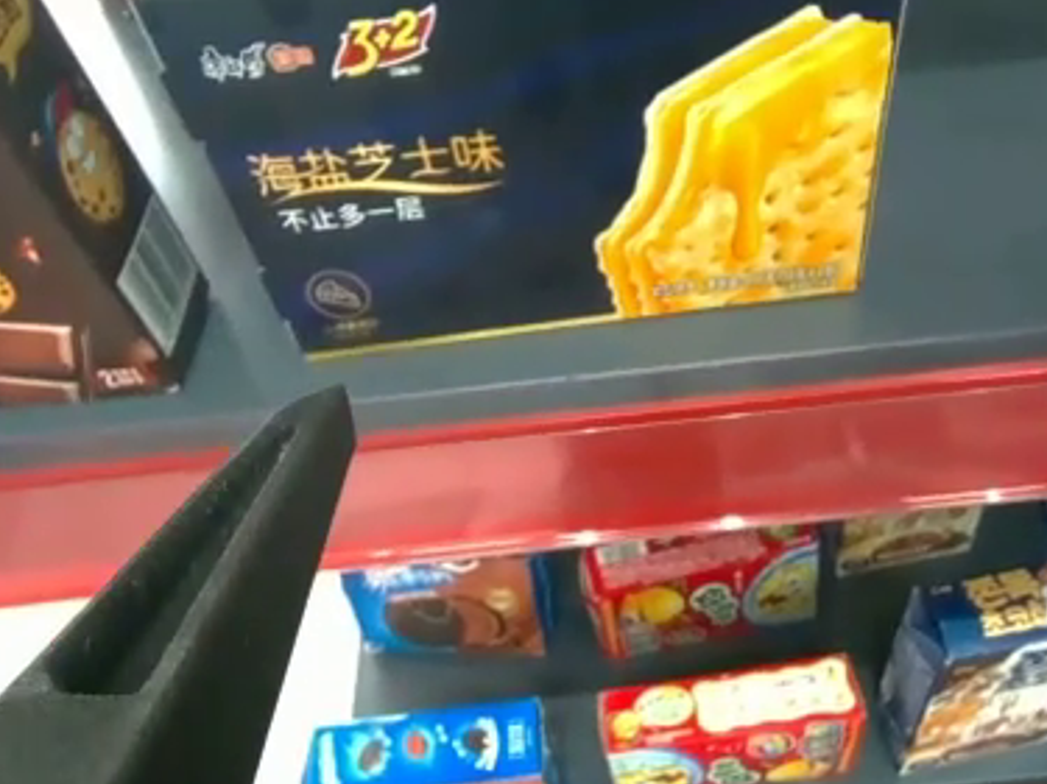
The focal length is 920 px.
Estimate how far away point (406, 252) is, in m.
0.22
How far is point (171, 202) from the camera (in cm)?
28.4
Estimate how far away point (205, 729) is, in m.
0.08
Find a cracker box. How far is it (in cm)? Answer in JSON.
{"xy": [746, 729], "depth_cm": 48.4}
